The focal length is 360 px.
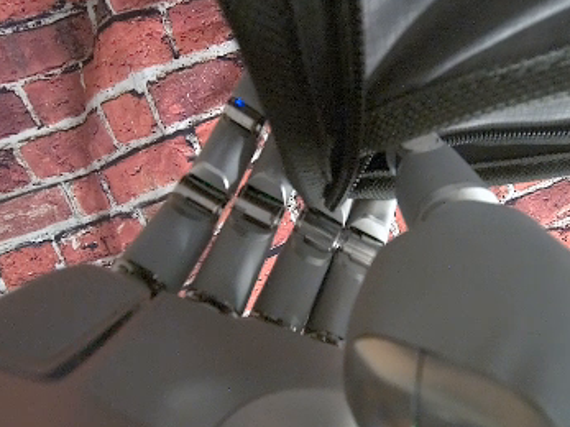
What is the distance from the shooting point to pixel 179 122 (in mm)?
518

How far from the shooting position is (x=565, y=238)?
1.918 feet

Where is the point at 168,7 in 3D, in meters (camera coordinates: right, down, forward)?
(-0.149, -0.247, 0.505)

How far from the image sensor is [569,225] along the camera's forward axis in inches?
22.78

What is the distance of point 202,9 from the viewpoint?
51.0cm

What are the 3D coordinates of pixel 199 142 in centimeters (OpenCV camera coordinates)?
(-11.6, -9.1, 52.5)

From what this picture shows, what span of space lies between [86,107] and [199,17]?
0.219 metres

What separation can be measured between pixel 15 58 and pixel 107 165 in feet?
0.610

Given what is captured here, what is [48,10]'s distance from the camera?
1.857ft

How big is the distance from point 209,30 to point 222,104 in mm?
89

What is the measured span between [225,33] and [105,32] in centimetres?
15.2

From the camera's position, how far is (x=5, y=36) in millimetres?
571

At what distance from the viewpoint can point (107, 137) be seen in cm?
56.4

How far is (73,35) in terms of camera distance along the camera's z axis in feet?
1.895

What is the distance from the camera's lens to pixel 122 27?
0.497m

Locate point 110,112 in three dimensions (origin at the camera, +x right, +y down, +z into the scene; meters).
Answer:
(-0.241, -0.130, 0.544)
